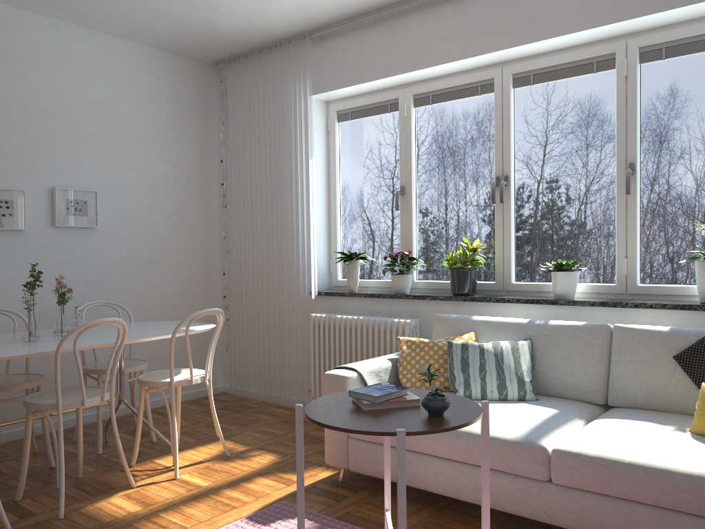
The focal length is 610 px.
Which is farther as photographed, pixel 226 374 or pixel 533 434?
pixel 226 374

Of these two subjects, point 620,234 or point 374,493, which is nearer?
point 374,493

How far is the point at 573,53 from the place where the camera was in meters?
3.67

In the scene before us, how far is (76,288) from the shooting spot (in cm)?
444

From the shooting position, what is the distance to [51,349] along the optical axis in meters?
2.94

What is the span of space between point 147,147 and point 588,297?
3.48m

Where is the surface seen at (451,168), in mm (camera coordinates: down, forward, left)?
(-745, 4260, -689)

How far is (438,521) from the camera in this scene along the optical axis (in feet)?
9.04

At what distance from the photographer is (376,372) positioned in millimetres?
3274

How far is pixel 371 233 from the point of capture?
4.72 m

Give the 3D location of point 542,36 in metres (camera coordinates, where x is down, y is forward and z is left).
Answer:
(-1.39, 3.56, -1.11)

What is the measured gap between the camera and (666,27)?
3356 millimetres

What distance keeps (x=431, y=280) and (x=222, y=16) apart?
2.39 m

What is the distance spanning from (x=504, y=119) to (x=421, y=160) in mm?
695

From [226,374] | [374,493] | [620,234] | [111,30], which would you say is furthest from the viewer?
[226,374]

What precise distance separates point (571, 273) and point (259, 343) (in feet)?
8.54

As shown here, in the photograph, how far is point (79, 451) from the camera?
131 inches

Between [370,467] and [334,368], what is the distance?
0.56 metres

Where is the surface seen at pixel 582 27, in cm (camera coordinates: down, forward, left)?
(-138, 342, -129)

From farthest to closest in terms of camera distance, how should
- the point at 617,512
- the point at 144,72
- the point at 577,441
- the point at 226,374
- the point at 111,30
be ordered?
the point at 226,374
the point at 144,72
the point at 111,30
the point at 577,441
the point at 617,512

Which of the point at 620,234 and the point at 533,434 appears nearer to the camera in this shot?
the point at 533,434

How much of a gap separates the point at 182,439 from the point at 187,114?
8.89ft

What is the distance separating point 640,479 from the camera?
2.22 meters
